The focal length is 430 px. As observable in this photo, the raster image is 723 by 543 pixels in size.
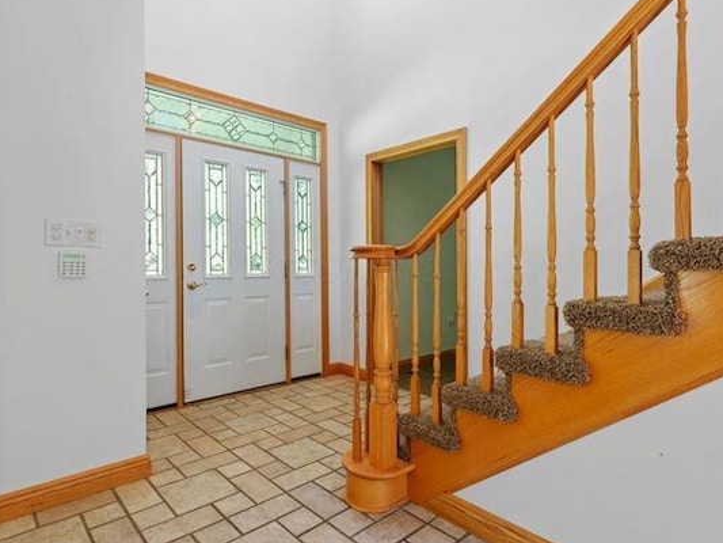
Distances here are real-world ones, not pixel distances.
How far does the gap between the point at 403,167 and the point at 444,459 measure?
2994mm

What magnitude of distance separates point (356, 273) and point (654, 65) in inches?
71.8

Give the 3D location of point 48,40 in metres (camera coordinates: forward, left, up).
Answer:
(1.85, 1.37, 1.01)

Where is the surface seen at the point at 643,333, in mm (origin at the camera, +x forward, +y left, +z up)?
(1182, -771, -168)

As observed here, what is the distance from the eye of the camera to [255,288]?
11.5 feet

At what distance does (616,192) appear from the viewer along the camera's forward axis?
2256mm

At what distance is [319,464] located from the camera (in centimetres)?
226

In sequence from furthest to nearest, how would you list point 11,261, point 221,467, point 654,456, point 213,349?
point 213,349 → point 221,467 → point 11,261 → point 654,456

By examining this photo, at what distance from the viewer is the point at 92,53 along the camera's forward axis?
195cm

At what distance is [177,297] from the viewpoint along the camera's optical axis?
10.1 feet

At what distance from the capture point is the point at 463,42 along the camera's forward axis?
2.96 metres

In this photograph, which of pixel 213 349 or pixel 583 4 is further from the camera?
pixel 213 349

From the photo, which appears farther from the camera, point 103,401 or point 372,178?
point 372,178

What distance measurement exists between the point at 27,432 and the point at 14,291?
0.61 m

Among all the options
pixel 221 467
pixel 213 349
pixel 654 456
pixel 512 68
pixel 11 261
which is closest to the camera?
pixel 654 456

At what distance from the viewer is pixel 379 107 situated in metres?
3.59

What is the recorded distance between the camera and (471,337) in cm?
299

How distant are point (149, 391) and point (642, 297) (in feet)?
9.74

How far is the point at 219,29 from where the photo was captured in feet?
10.7

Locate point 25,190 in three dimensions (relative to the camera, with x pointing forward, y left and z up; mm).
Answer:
(1805, 1432, 344)

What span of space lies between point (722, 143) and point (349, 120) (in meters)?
2.71

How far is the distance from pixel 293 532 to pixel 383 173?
289cm

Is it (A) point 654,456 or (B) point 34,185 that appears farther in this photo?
(B) point 34,185
